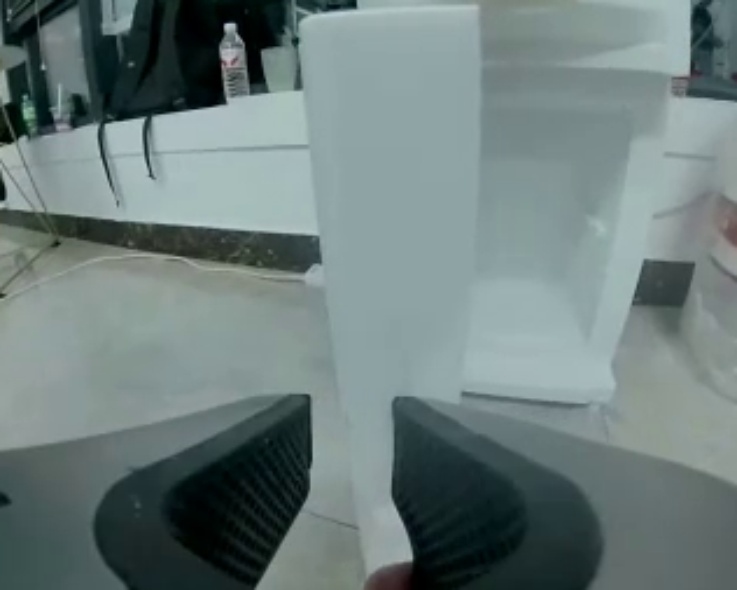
Input: depth from camera for the spot at (x=47, y=136)
Report lengths in millimetres. No need to be exact.
Output: approximately 880 millimeters
Input: Tell me how much more distant the spot at (x=57, y=61) is than the spot at (x=178, y=274). Report lengths in millimetres. No need to be exact.
Output: approximately 357 millimeters
Input: How far off is the spot at (x=47, y=50) from whoever took this picture in millimetres? No need to be exact.
Output: approximately 1169 millimeters
Input: Is the spot at (x=285, y=64) further away from the camera than the spot at (x=89, y=52)? Answer yes or no.
Output: no
Input: the depth at the spot at (x=155, y=108) in millimetres? No need to be exact.
Output: approximately 781 millimeters
Input: Distance from the spot at (x=57, y=61) to the spot at (x=178, y=274) in millimetres? No need to be exact.
Output: approximately 1634 millimeters
